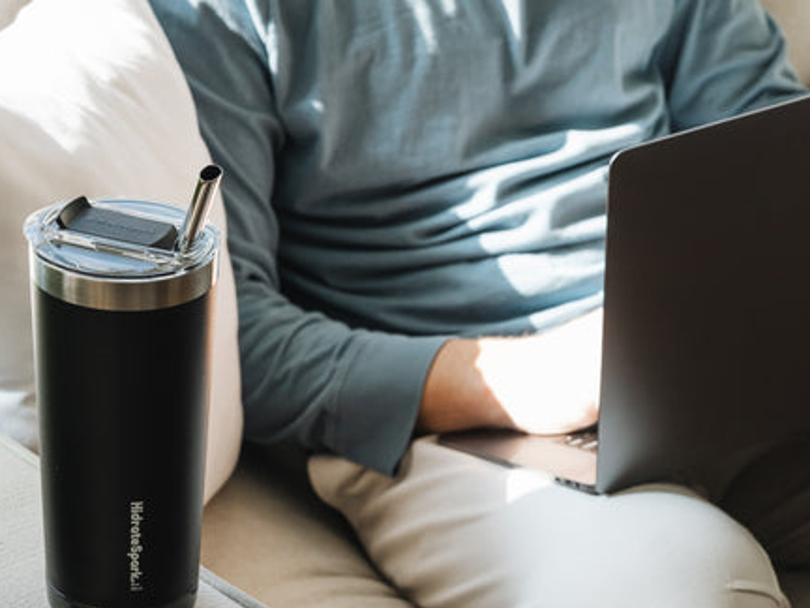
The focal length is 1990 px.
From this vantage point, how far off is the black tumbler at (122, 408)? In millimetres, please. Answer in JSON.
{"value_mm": 952}

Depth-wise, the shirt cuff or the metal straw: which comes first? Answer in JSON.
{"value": "metal straw"}

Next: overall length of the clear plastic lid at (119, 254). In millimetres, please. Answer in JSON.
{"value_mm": 88}

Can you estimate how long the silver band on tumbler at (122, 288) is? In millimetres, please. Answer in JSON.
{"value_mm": 81}

